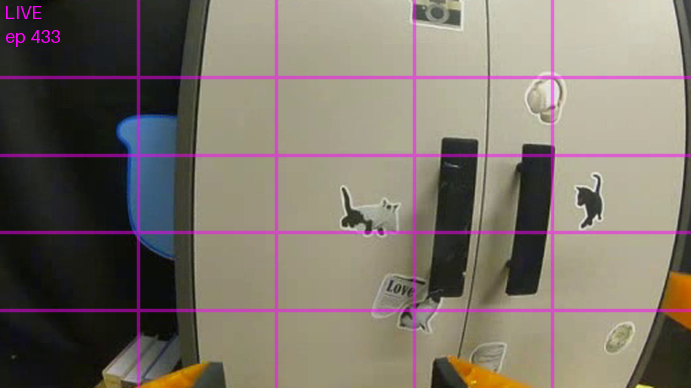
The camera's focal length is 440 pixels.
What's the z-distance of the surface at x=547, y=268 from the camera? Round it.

approximately 15in

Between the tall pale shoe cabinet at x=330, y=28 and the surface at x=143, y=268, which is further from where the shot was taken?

the surface at x=143, y=268

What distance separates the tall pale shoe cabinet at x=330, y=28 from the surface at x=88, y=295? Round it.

approximately 31in

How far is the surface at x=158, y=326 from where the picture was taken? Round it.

approximately 31in

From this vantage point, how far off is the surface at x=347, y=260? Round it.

approximately 15in

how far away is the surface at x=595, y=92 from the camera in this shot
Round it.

approximately 14in

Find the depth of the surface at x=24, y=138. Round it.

approximately 26in

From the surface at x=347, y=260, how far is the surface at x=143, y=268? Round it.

approximately 23in

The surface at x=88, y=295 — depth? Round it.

approximately 30in

